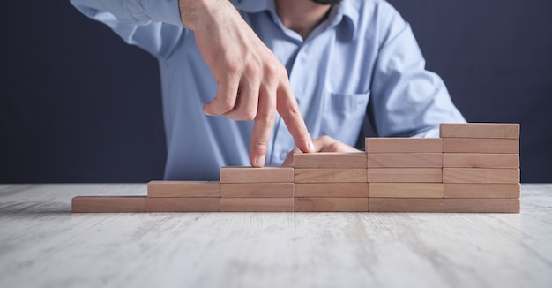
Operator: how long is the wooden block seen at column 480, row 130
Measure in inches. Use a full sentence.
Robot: Physically, the wooden block seen at column 480, row 130 is about 3.0 in in length.
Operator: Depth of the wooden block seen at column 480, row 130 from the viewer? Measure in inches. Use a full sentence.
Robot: Looking through the camera, the wooden block seen at column 480, row 130 is about 32.0 in away.
